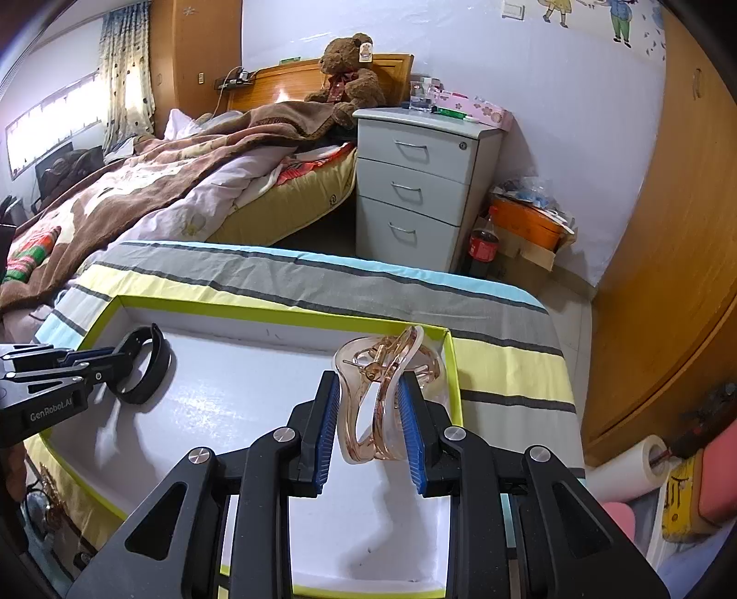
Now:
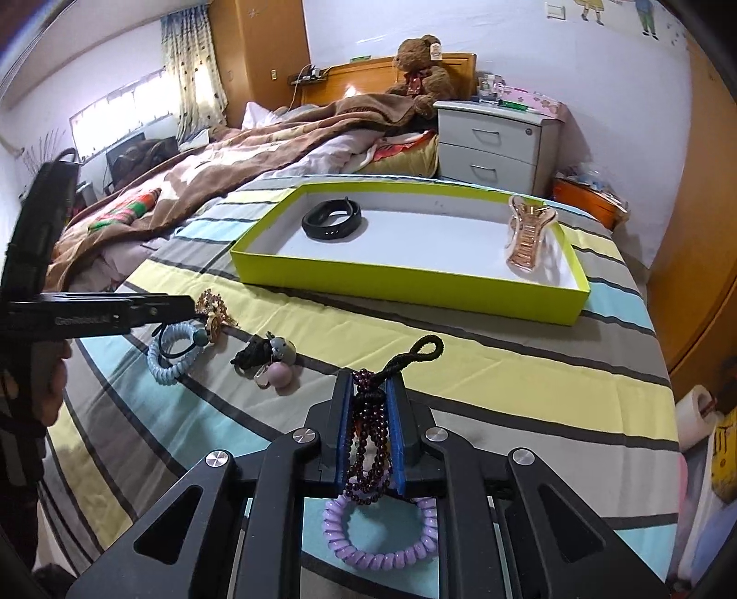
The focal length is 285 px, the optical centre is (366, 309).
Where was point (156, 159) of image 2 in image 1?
[81, 172]
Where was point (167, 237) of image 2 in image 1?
[51, 305]
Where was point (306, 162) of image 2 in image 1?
[191, 199]
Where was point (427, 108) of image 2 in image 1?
[346, 118]
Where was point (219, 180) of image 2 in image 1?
[105, 224]
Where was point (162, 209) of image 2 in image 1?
[54, 261]
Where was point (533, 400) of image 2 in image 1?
out of view
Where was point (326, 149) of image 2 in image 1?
[218, 179]
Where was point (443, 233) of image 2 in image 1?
[268, 401]
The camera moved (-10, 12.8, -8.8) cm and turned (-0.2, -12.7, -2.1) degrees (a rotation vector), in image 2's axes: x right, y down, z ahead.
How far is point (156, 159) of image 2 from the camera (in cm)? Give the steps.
In image 1: (81, 172)
Lens distortion: too large to triangulate
Estimated depth ≈ 160.3 cm
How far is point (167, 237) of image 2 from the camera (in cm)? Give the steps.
In image 1: (51, 305)
Lens distortion: too large to triangulate
Estimated depth ≈ 50.6 cm
